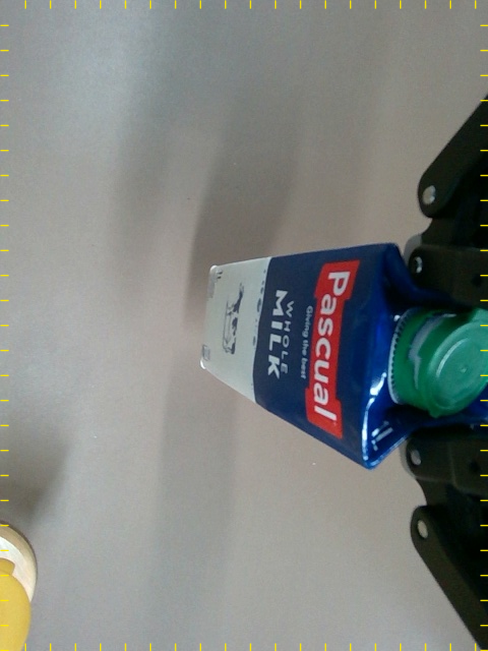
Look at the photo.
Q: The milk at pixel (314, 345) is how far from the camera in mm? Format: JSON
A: {"estimate_mm": 127}
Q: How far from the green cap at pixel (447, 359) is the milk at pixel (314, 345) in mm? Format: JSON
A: {"estimate_mm": 39}
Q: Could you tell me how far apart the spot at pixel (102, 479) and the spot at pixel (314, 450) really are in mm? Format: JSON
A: {"estimate_mm": 253}
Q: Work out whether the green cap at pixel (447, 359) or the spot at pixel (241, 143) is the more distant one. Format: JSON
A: {"estimate": "spot at pixel (241, 143)"}
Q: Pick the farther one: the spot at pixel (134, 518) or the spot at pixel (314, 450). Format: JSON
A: {"estimate": "spot at pixel (314, 450)"}
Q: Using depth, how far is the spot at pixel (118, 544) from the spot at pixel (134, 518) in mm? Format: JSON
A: {"estimate_mm": 31}
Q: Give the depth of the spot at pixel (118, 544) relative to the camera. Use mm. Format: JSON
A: {"estimate_mm": 415}
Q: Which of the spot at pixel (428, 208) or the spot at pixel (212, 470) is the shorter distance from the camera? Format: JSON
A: {"estimate": "spot at pixel (428, 208)"}
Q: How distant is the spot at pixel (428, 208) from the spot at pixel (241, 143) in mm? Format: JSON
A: {"estimate_mm": 373}
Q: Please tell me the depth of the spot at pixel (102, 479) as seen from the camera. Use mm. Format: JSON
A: {"estimate_mm": 405}
